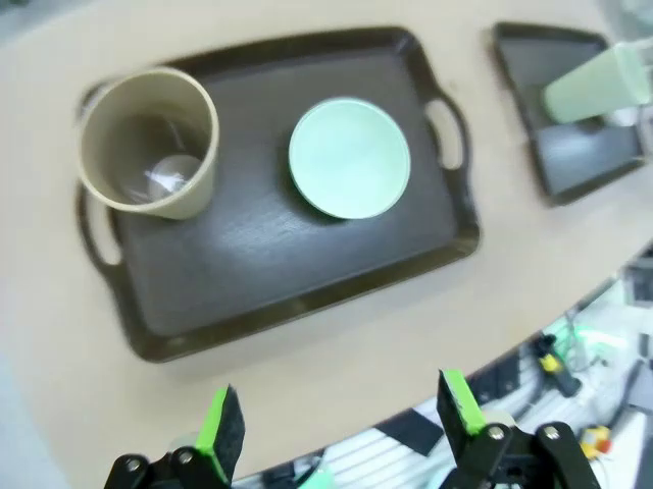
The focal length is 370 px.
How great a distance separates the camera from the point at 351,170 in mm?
325

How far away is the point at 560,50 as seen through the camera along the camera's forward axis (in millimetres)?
466

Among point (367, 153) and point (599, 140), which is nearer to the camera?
point (367, 153)

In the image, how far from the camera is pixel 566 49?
471mm

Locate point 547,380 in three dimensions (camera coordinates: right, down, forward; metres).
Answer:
(0.462, 0.271, 0.644)

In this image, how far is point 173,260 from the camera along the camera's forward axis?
0.336 metres

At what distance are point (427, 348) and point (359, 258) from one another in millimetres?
138

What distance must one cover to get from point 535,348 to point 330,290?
50.0 centimetres

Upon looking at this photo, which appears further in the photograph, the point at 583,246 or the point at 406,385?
the point at 583,246

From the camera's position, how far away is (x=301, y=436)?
14.76 inches

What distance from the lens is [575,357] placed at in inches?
26.57

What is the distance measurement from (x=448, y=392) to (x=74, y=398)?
15.02 inches

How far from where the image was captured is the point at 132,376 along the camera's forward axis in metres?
0.328

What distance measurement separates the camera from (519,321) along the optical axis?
44.8 centimetres

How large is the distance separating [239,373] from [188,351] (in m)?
0.060

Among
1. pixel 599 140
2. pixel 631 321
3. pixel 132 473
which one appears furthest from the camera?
pixel 631 321

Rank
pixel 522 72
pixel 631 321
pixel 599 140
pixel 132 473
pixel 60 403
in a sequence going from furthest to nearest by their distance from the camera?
pixel 631 321
pixel 599 140
pixel 522 72
pixel 60 403
pixel 132 473

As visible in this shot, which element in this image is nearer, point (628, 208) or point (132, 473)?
point (132, 473)

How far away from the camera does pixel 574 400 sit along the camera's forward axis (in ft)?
2.259

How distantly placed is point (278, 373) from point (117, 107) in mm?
288

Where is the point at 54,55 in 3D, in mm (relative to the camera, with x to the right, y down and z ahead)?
(-309, -223, 297)

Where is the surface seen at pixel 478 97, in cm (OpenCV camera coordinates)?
(19.6, -19.8, 42.3)

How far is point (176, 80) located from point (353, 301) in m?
0.272
